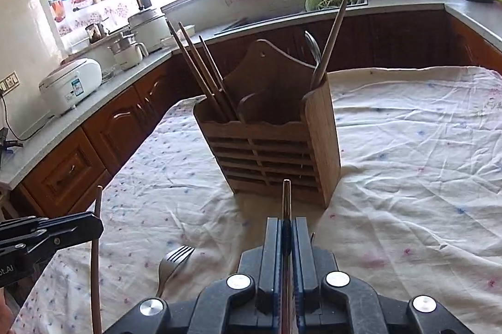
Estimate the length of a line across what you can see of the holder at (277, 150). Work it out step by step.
Actual size ≈ 18.0 cm
Opposite edges: (257, 194), (282, 51)
Apparent size = √((282 - 257)² + (194 - 51)²) = 145 px
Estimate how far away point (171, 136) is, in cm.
60.7
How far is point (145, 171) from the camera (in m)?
0.506
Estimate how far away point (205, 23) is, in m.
1.871
